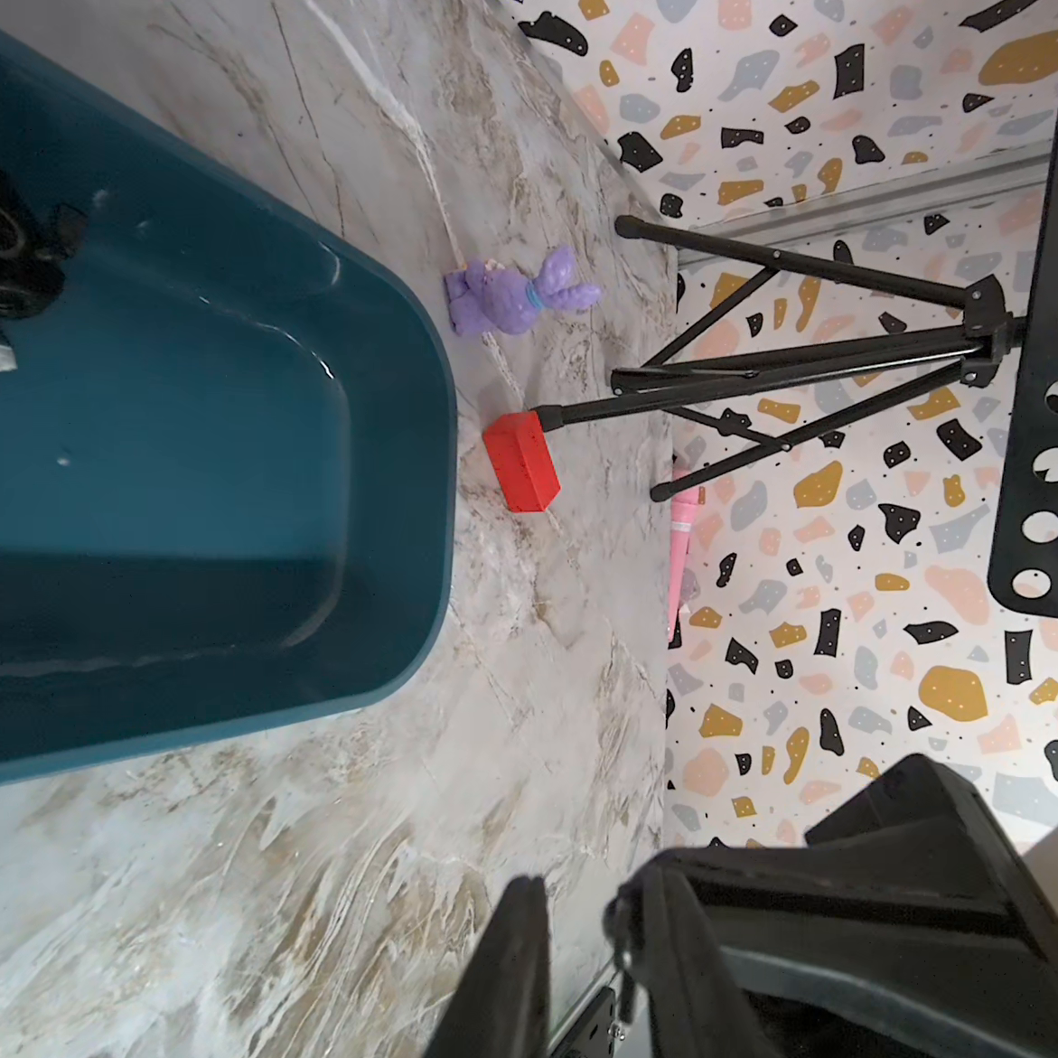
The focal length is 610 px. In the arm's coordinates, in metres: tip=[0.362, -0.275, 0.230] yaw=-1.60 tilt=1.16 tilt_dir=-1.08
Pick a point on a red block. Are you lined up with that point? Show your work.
Red block: at (517, 445)
Spot straight below the gripper: (106, 768)
Gap right in the picture ≈ 0.238 m
Gap up in the picture ≈ 0.119 m
Picture right, in the arm's axes = (cos(yaw), sin(yaw)) = (cos(-1.60), sin(-1.60)) = (-0.029, -1.000)
Picture up, in the arm's axes = (-sin(yaw), cos(yaw)) = (1.000, -0.029)
Move = gap right × picture right + gap up × picture up = 0.238 × (-0.029, -1.000) + 0.119 × (1.000, -0.029) = (0.112, -0.241) m
Goal = tip + move = (0.362, -0.275) + (0.112, -0.241) = (0.474, -0.516) m
Distance to move = √(0.112² + (-0.241)²) = 0.266 m
Lined up (within 0.02 m)? 0.266 ≥ 0.02, so no
